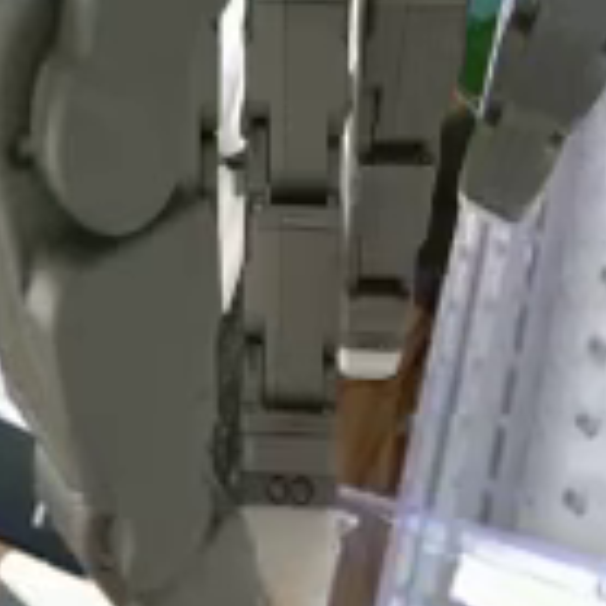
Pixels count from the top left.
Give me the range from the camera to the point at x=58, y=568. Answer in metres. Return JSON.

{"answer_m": 0.880}

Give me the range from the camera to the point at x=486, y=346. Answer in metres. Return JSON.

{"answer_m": 0.320}

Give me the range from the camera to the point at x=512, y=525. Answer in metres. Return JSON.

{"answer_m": 0.272}

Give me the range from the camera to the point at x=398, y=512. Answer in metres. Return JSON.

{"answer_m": 0.235}

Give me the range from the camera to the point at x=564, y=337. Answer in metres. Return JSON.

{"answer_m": 0.277}

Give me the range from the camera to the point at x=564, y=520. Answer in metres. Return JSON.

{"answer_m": 0.249}

